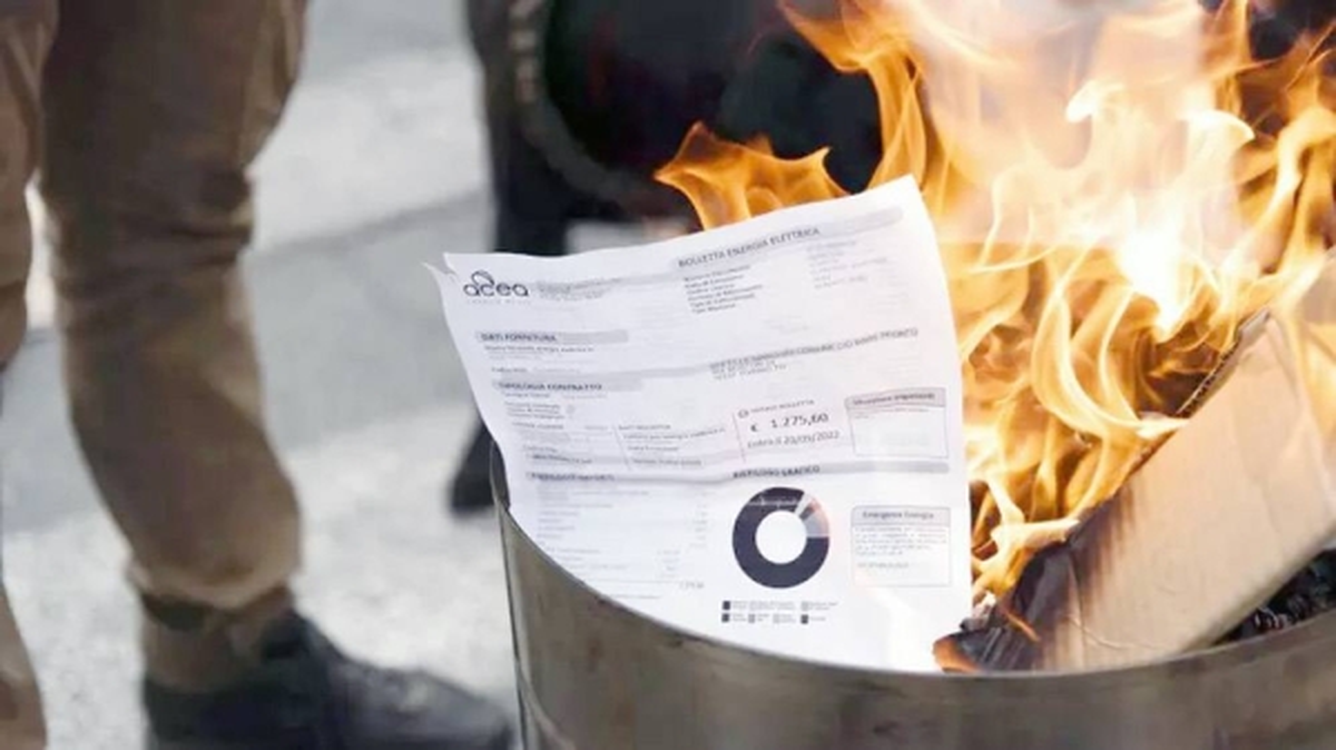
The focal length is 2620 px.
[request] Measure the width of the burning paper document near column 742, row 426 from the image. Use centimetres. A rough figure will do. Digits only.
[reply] 20
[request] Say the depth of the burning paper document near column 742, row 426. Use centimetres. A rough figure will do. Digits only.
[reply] 114
